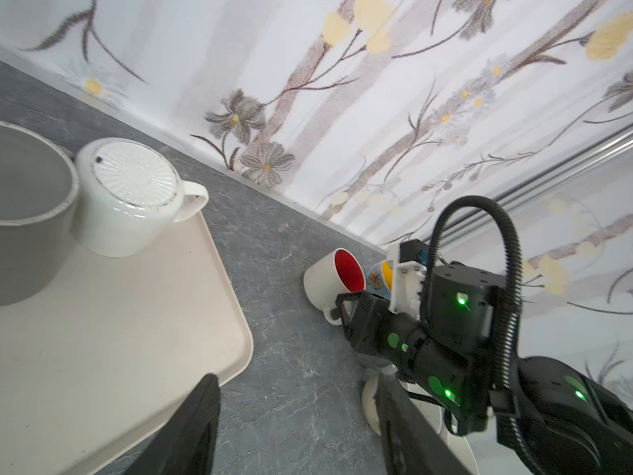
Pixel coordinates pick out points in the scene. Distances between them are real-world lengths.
How far off is the spot at pixel (2, 253) from the spot at pixel (314, 56)? Roughly is fine.
413 mm.

Verify: the spot at pixel (527, 238) has smaller depth from the camera than the spot at pixel (2, 253). Reply YES or NO.
NO.

Judge whether the spot at pixel (314, 56) lies more than 700 mm away from the camera. Reply YES or NO.
NO.

Which object has the greater depth, the spot at pixel (601, 85) or the spot at pixel (228, 434)?
The spot at pixel (601, 85).

Hey, which is nearer the camera, the spot at pixel (365, 231) or the spot at pixel (40, 238)?
The spot at pixel (40, 238).

Distance of the spot at pixel (601, 85) relative to the spot at pixel (527, 238)? Roughly is fine.
331 mm.

What distance separates the spot at pixel (228, 434) from the spot at pixel (365, 231)? Roughly is fine.
599 mm.

